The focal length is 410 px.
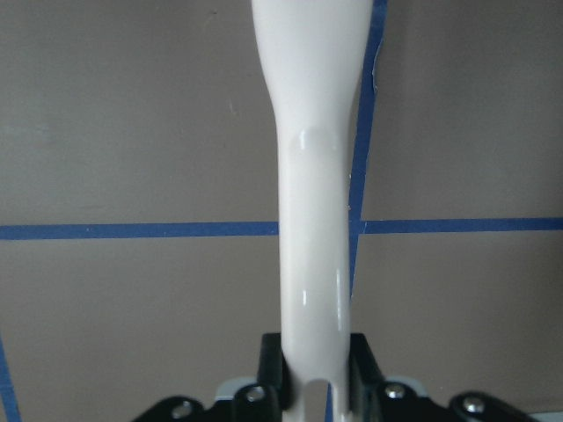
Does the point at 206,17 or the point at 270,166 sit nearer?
the point at 206,17

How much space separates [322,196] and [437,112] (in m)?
0.158

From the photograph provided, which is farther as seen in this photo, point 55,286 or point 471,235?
point 471,235

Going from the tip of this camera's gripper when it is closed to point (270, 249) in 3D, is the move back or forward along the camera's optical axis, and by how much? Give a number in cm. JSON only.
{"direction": "forward", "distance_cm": 11.8}

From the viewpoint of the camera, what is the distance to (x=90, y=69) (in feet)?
0.741

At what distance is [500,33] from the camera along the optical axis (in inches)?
9.69

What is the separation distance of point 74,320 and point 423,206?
0.253m

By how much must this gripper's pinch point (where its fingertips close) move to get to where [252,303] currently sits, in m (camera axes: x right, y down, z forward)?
(-0.035, 0.008, 0.131)

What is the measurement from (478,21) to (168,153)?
0.665 ft

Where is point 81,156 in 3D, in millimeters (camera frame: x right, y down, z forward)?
(-122, -31, 242)

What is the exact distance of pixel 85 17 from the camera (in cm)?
21.7

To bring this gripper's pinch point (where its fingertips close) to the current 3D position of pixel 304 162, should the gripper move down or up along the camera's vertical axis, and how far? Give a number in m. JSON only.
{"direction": "up", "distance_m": 0.076}

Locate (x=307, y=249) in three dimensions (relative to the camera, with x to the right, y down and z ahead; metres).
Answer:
(0.007, 0.014, 0.138)

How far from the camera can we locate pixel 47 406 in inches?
11.83

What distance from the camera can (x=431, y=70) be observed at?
249 mm

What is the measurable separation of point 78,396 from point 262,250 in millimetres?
179

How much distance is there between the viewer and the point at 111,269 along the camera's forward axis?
0.269 meters

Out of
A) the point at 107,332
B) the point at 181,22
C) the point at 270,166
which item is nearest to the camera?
the point at 181,22

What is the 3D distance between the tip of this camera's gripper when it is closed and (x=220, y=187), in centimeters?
13.4

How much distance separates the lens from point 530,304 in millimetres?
322

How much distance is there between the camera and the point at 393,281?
299mm

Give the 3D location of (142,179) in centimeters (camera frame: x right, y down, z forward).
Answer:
(-8.9, -1.8, 25.1)

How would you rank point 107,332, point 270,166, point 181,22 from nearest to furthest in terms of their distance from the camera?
point 181,22 < point 270,166 < point 107,332

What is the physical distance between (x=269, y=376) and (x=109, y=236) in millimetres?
178

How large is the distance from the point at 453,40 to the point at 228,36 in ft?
0.440

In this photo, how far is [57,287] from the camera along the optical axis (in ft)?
0.881

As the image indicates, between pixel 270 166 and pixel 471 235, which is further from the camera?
pixel 471 235
